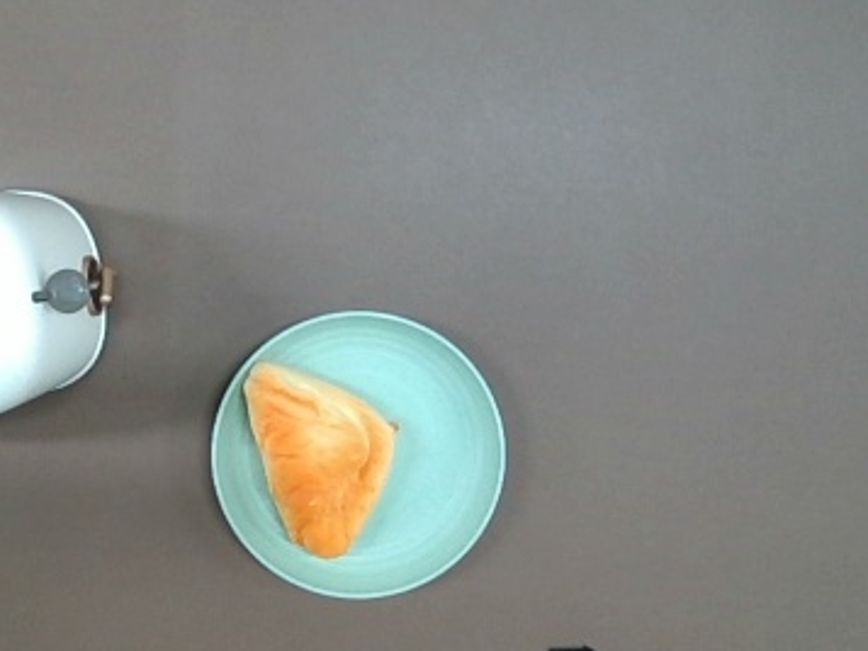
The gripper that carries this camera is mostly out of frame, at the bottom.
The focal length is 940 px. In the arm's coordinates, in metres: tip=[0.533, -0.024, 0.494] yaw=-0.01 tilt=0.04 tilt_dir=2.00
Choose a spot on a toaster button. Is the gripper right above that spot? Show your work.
Toaster button: at (69, 290)
Where the gripper would land: (341, 335)
Offset right in the picture ≈ -0.145 m
Offset up in the picture ≈ 0.042 m
Picture right, in the arm's axes = (cos(yaw), sin(yaw)) = (cos(-0.01), sin(-0.01)) = (1.000, -0.010)
Picture up, in the arm's axes = (-sin(yaw), cos(yaw)) = (0.010, 1.000)
Move = offset right · picture right + offset up · picture up = -0.145 · (1.000, -0.010) + 0.042 · (0.010, 1.000) = (-0.145, 0.043) m
Target = tip + move = (0.533, -0.024) + (-0.145, 0.043) = (0.388, 0.019) m
Distance to move = √((-0.145)² + 0.043²) = 0.151 m
Lined up (within 0.02 m)? 0.151 ≥ 0.02, so no
